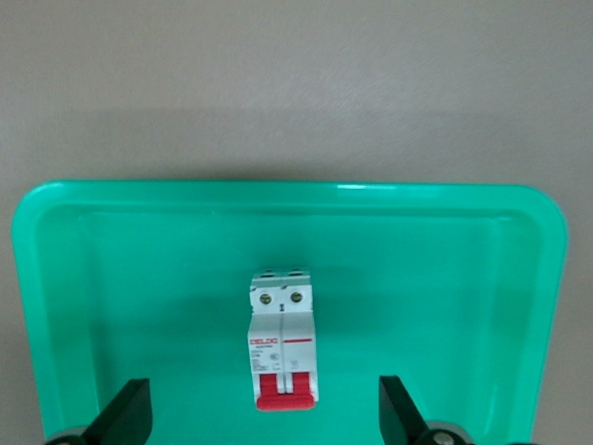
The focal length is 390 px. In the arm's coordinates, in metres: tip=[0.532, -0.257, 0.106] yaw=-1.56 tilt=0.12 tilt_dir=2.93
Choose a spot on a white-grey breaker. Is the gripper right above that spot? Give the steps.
White-grey breaker: at (285, 340)
Where the gripper would land: (272, 330)
Error right in the picture ≈ 0.007 m
Error up in the picture ≈ -0.005 m
Picture right, in the arm's axes = (cos(yaw), sin(yaw)) = (cos(-1.56), sin(-1.56)) = (0.011, -1.000)
Picture up, in the arm's axes = (-sin(yaw), cos(yaw)) = (1.000, 0.011)
Move = error right × picture right + error up × picture up = 0.007 × (0.011, -1.000) + (-0.005) × (1.000, 0.011) = (-0.005, -0.007) m
Goal = tip + move = (0.532, -0.257) + (-0.005, -0.007) = (0.527, -0.264) m
Distance to move = √((-0.005)² + (-0.007)²) = 0.009 m
Lined up (within 0.02 m)? 0.009 < 0.02, so yes
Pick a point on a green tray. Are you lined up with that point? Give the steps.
Green tray: at (418, 282)
Where the gripper would land: (272, 330)
Error right in the picture ≈ 0.096 m
Error up in the picture ≈ 0.007 m
Picture right, in the arm's axes = (cos(yaw), sin(yaw)) = (cos(-1.56), sin(-1.56)) = (0.011, -1.000)
Picture up, in the arm's axes = (-sin(yaw), cos(yaw)) = (1.000, 0.011)
Move = error right × picture right + error up × picture up = 0.096 × (0.011, -1.000) + 0.007 × (1.000, 0.011) = (0.008, -0.096) m
Goal = tip + move = (0.532, -0.257) + (0.008, -0.096) = (0.540, -0.353) m
Distance to move = √(0.008² + (-0.096)²) = 0.096 m
Lined up (within 0.02 m)? 0.096 ≥ 0.02, so no
